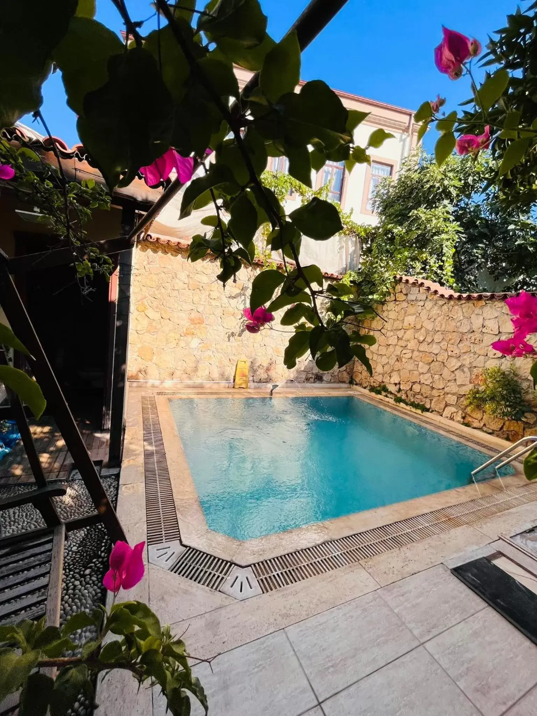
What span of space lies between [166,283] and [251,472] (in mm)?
4060

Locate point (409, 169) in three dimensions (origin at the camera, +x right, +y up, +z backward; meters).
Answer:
(3.82, 5.13, -8.67)

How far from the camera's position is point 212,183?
0.32m

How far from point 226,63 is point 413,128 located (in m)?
13.7

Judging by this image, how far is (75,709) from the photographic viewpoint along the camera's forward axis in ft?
4.43

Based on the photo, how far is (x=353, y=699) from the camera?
4.58 feet

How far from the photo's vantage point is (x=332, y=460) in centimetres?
496

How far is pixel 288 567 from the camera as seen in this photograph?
2180 mm

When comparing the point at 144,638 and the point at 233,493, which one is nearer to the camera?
the point at 144,638

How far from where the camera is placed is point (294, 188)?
6379mm

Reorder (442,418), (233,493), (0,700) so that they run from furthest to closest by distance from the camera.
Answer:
(442,418) → (233,493) → (0,700)

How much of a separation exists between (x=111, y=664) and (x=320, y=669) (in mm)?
1538

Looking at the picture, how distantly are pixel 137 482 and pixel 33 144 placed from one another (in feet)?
8.65

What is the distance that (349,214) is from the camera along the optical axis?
8062 millimetres

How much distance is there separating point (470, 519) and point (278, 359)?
16.4 feet

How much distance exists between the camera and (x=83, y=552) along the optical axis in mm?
2242

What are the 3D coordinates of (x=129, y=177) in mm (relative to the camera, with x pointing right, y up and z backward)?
(-114, 148, -262)

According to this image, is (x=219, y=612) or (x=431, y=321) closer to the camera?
(x=219, y=612)

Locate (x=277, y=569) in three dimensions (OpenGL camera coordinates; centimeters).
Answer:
(6, -143, -216)

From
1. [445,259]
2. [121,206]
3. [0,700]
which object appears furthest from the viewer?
[445,259]

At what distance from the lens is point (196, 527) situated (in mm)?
2555

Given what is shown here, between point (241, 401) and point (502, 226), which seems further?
point (502, 226)

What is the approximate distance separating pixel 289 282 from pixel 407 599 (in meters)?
2.30
